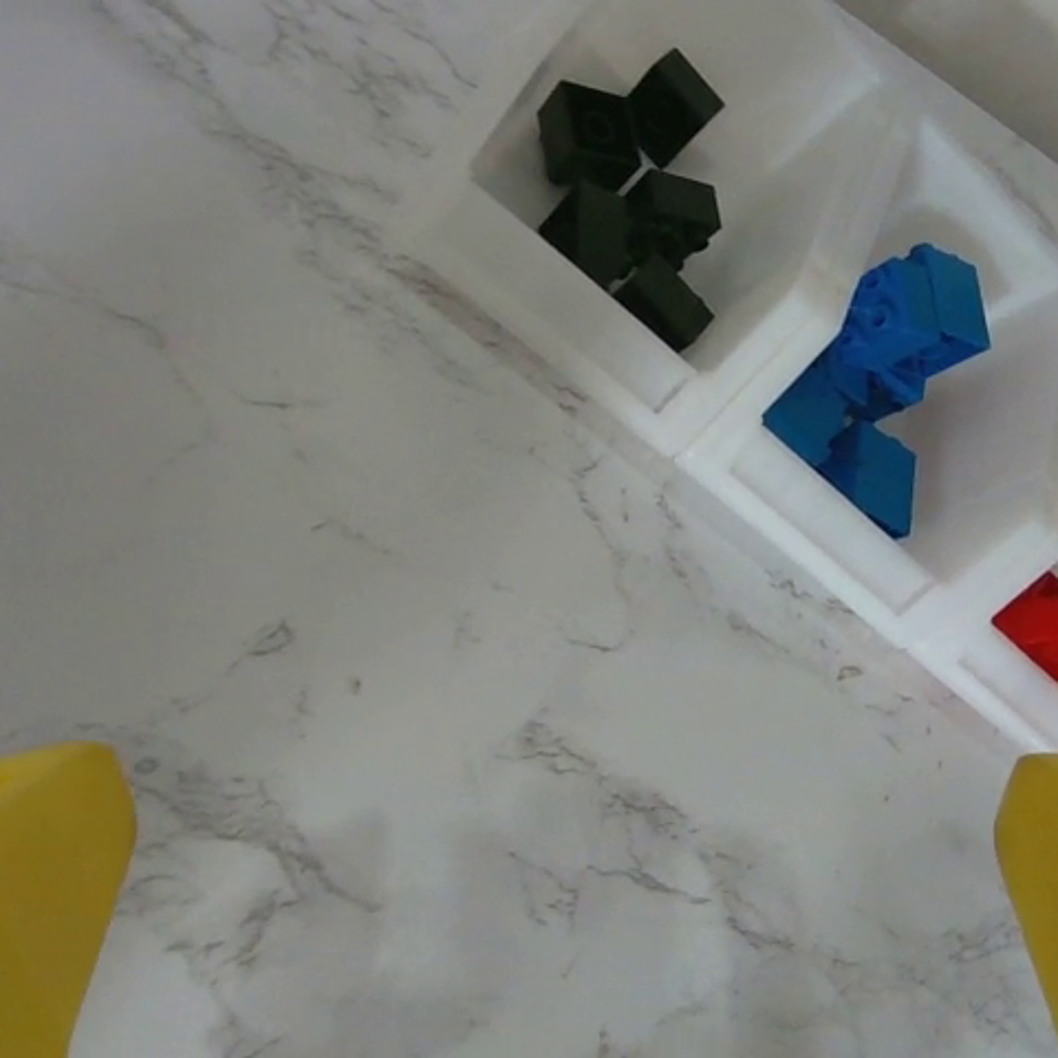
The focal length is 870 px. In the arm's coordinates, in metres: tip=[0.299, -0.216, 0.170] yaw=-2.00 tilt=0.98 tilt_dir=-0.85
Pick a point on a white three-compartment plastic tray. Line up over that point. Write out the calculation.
White three-compartment plastic tray: at (834, 177)
Where the gripper would land: (247, 813)
Gap right in the picture ≈ 0.158 m
Gap up in the picture ≈ 0.220 m
Picture right, in the arm's axes = (cos(yaw), sin(yaw)) = (cos(-2.00), sin(-2.00)) = (-0.416, -0.909)
Picture up, in the arm's axes = (-sin(yaw), cos(yaw)) = (0.909, -0.416)
Move = gap right * picture right + gap up * picture up = 0.158 * (-0.416, -0.909) + 0.220 * (0.909, -0.416) = (0.134, -0.235) m
Goal = tip + move = (0.299, -0.216) + (0.134, -0.235) = (0.433, -0.451) m
Distance to move = sqrt(0.134^2 + (-0.235)^2) = 0.271 m
Lined up to begin with (within 0.02 m)? 0.271 >= 0.02, so no
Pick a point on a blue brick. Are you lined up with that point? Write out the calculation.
Blue brick: at (869, 468)
Where the gripper would land: (247, 813)
Gap right in the picture ≈ 0.207 m
Gap up in the picture ≈ 0.131 m
Picture right, in the arm's axes = (cos(yaw), sin(yaw)) = (cos(-2.00), sin(-2.00)) = (-0.416, -0.909)
Picture up, in the arm's axes = (-sin(yaw), cos(yaw)) = (0.909, -0.416)
Move = gap right * picture right + gap up * picture up = 0.207 * (-0.416, -0.909) + 0.131 * (0.909, -0.416) = (0.033, -0.243) m
Goal = tip + move = (0.299, -0.216) + (0.033, -0.243) = (0.332, -0.459) m
Distance to move = sqrt(0.033^2 + (-0.243)^2) = 0.245 m
Lined up (within 0.02 m)? 0.245 >= 0.02, so no
